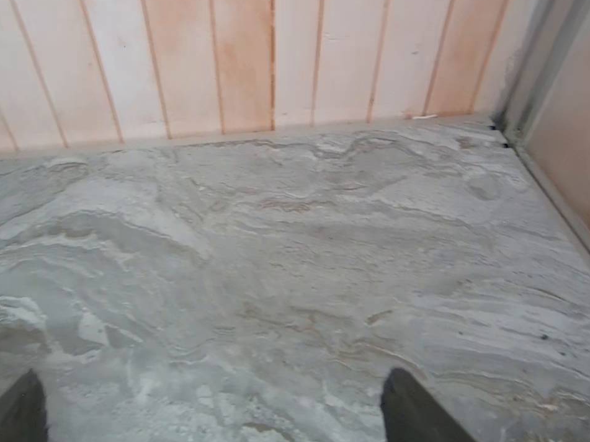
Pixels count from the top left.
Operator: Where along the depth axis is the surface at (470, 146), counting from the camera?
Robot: Around 49.5 centimeters.
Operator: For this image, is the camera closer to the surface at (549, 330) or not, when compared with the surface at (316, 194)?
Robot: Yes.
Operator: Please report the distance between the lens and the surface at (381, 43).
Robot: Roughly 47.5 centimeters.
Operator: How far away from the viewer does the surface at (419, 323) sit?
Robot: About 36.9 centimeters.
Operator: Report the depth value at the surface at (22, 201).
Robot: Looks like 41.8 centimeters.
